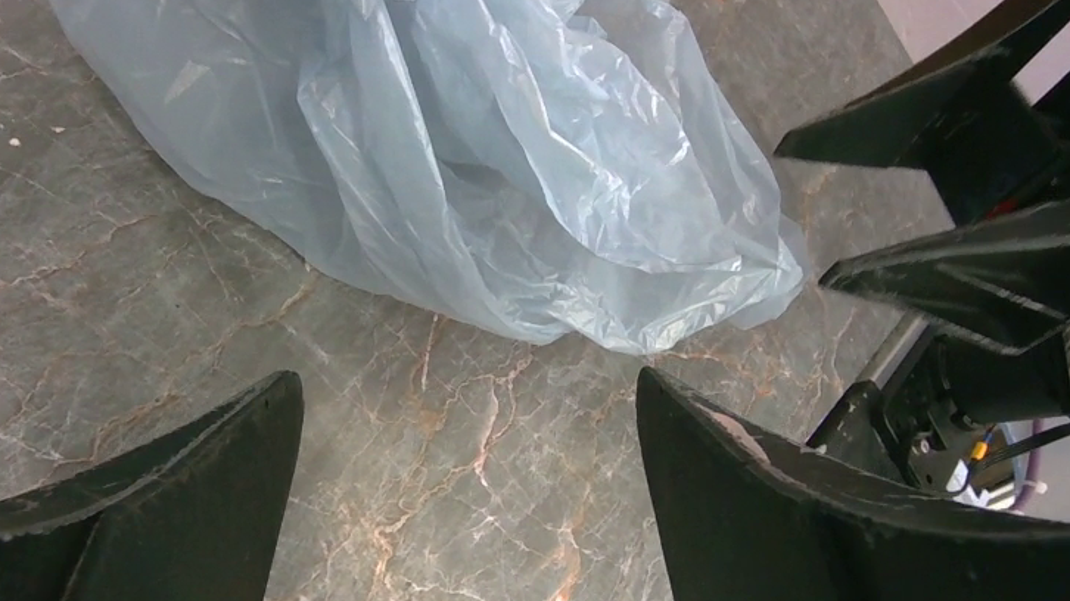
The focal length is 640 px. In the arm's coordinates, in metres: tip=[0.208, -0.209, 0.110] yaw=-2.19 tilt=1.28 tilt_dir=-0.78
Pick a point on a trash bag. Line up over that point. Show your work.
Trash bag: pixel (444, 106)
Where the gripper would land: (337, 442)
Offset right in the picture ≈ -0.008 m (measured in the arm's xy plane; from this camera angle, the point appears right of the landing spot)
Offset up in the picture ≈ 0.074 m
Picture right, in the arm's axes = (cos(yaw), sin(yaw)) = (cos(-2.19), sin(-2.19)) = (-0.580, -0.814)
Picture up, in the arm's axes = (-sin(yaw), cos(yaw)) = (0.814, -0.580)
Move = offset right · picture right + offset up · picture up = -0.008 · (-0.580, -0.814) + 0.074 · (0.814, -0.580) = (0.065, -0.036) m
New position = tip + move = (0.208, -0.209) + (0.065, -0.036) = (0.273, -0.245) m
Length of the move = √(0.065² + (-0.036)²) = 0.074 m
Lined up to begin with (within 0.02 m)? 0.074 ≥ 0.02, so no
